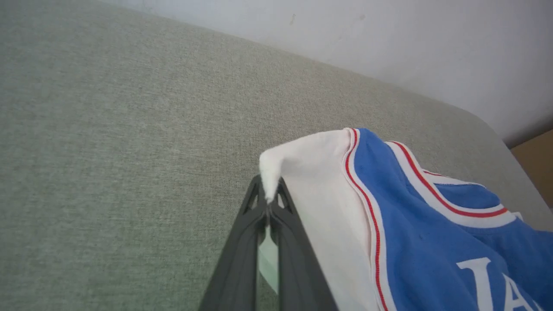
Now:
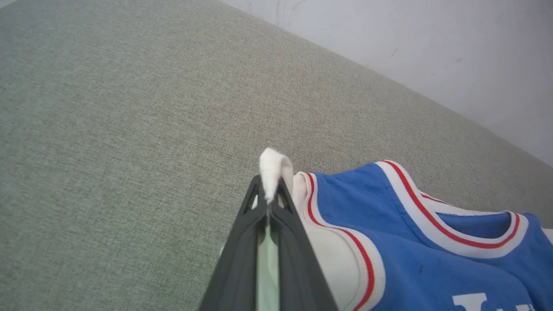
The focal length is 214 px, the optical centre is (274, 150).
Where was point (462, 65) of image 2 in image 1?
[367, 22]
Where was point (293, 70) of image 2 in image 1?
[130, 70]
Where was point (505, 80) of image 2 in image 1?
[411, 32]
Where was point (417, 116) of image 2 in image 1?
[317, 96]
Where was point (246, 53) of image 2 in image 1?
[46, 61]
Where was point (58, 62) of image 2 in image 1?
out of view
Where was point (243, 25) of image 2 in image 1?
[53, 15]
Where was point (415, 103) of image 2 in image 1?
[316, 78]
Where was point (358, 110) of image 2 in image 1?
[233, 110]
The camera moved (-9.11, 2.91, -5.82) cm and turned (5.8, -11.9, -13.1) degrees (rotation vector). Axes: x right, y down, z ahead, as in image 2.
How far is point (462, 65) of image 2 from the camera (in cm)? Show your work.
Same point in image 1: (367, 22)
Lens distortion: too large to triangulate
Estimated depth ≈ 43.5 cm
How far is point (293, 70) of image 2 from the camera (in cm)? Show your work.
Same point in image 1: (130, 70)
Lens distortion: small
Corrected for the turn = (130, 70) rotated by (-5.8, 11.9, 13.1) degrees = (207, 78)
Shift in x = 207 - 293 = -86 px
Pixels from centre = 207 - 274 = -67 px
Depth = (focal length × move right - pixels from centre × move ahead) / shift = (214 × (-9.11) - (-67) × (-5.82)) / (-86) = (-1949.54 - 389.94) / (-86) = -2339.48 / (-86) = 27.2 cm
